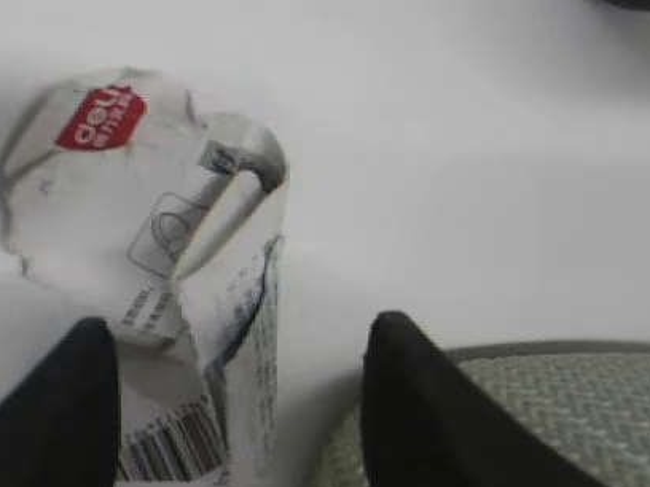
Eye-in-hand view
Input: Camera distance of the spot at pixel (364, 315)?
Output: ~189 millimeters
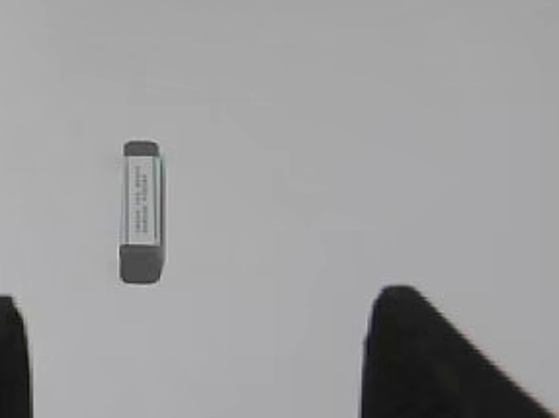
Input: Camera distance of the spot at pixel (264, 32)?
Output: ~469 millimeters
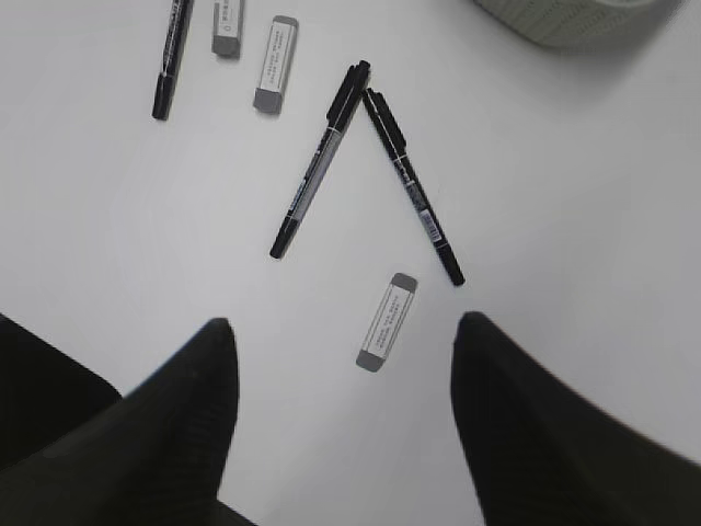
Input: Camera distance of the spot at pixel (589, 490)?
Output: ~61 millimeters
